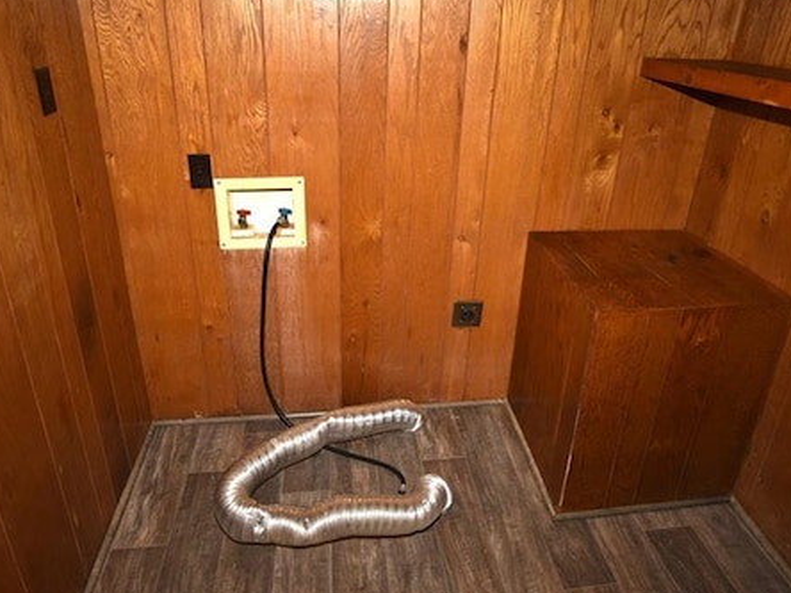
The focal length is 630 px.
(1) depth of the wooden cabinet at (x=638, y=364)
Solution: 5.1 feet
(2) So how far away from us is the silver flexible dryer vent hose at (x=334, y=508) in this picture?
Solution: 5.3 feet
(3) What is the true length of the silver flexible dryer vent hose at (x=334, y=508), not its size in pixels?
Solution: 2.0 feet
